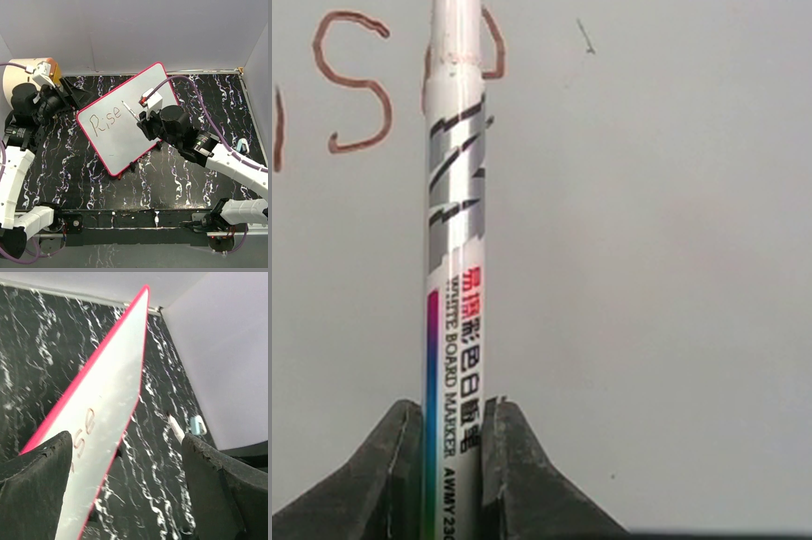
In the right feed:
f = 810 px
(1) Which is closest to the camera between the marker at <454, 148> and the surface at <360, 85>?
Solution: That would be the marker at <454, 148>.
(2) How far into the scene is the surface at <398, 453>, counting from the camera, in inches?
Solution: That's 4.4 inches.
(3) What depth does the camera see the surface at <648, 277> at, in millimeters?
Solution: I'd say 287 millimeters.
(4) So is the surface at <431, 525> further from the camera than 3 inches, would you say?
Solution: yes
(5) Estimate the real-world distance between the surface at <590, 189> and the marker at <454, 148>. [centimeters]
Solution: About 14.2 centimeters, straight-line.
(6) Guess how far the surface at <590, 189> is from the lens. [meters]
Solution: About 0.271 meters.
